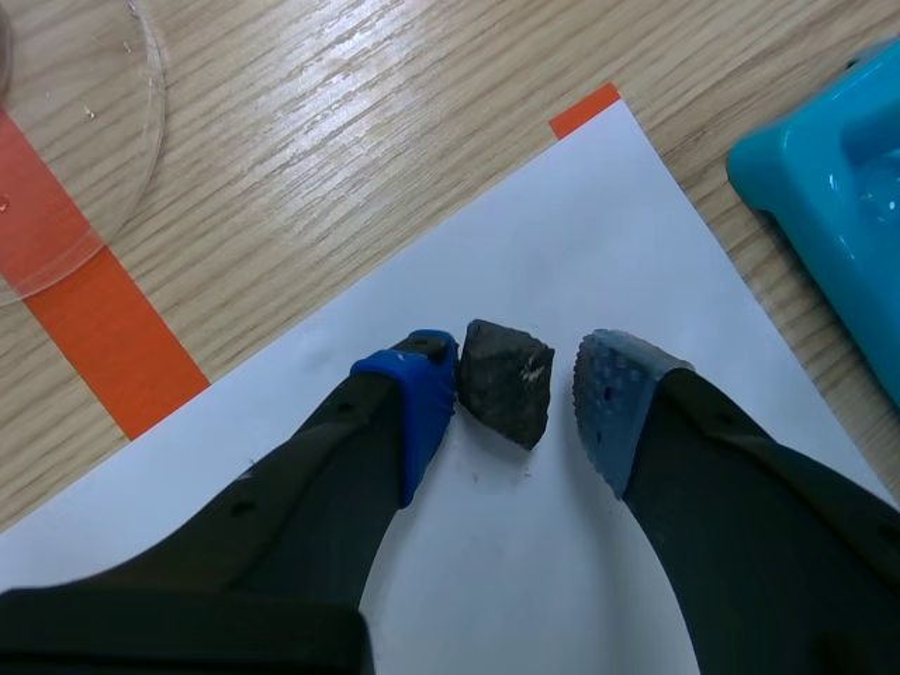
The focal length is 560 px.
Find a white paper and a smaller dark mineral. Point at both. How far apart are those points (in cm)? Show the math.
White paper: at (513, 568), depth ≈ 12.5 cm
Smaller dark mineral: at (504, 364), depth ≈ 12.9 cm
Difference in the image plane ≈ 4.6 cm
Depth difference = 12.9 − 12.5 = 0.4 cm
Total distance = √(difference in the image plane² + depth difference²) = √(4.6² + 0.4²) = 4.6 cm
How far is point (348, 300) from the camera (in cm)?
12.1
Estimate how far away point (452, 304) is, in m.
0.125
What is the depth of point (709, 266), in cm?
13.4
